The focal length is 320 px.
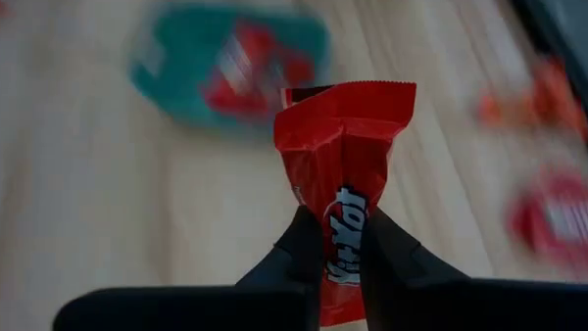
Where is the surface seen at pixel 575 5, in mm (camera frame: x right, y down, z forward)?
(330, -188, 359)

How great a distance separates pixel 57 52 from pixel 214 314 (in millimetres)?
395

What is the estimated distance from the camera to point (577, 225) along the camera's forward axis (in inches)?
10.33

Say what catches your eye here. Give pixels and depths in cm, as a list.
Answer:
- wrapper (344, 232): 9.0 cm
- red wrapped candy (346, 133): 8.5 cm

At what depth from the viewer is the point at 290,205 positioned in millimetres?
269

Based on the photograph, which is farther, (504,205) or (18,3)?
(18,3)

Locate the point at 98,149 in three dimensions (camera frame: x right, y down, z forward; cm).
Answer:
(-17.5, -1.4, 28.8)

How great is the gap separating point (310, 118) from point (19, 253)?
28.7 cm

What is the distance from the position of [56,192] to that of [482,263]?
36.0cm

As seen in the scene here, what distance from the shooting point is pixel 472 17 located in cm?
34.9

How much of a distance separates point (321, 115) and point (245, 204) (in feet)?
0.628

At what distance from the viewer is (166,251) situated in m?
0.255

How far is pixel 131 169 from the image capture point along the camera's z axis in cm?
28.1

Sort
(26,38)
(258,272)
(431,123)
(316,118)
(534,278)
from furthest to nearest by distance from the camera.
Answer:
(26,38), (431,123), (534,278), (316,118), (258,272)

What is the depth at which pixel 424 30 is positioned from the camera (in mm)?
341

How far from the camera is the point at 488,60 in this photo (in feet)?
1.075

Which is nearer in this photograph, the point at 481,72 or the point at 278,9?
the point at 481,72

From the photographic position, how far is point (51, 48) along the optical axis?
12.93 inches
